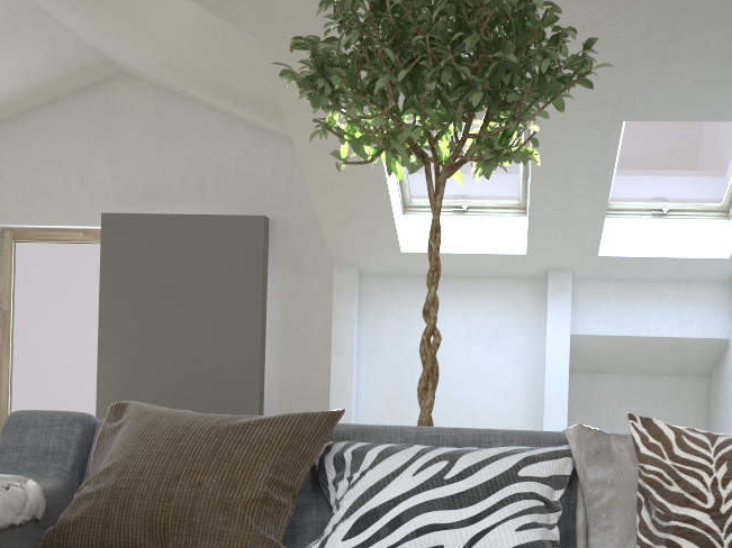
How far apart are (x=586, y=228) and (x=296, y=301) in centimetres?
318

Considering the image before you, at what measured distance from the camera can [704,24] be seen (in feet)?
18.8

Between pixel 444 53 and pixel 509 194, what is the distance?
580 cm

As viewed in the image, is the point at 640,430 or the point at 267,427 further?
the point at 267,427

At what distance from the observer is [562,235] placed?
314 inches

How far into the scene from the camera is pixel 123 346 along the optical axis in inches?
382

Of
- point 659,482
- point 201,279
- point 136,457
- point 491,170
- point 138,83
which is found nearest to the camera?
point 659,482

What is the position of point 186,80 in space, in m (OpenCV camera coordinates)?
(-1.57, -1.68, 9.09)

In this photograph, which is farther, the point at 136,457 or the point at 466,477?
the point at 136,457

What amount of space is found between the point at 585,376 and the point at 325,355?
2509mm

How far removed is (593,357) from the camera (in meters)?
8.98

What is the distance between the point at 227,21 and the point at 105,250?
4271 mm

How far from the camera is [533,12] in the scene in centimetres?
254

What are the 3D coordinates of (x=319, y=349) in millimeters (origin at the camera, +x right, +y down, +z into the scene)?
(-448, 743, 9742)

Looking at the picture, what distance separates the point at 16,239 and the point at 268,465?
9.20 m

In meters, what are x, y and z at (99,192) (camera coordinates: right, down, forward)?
(-2.65, -0.79, 10.23)

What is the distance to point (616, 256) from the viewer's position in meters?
8.20

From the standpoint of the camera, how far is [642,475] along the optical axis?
1788 millimetres

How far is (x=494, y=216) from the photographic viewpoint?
27.5ft

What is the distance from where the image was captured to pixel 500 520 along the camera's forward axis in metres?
1.80

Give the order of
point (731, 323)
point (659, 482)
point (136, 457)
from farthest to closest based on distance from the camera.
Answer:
1. point (731, 323)
2. point (136, 457)
3. point (659, 482)

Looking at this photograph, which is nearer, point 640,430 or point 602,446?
point 640,430

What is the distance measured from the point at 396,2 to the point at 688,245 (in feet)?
20.5
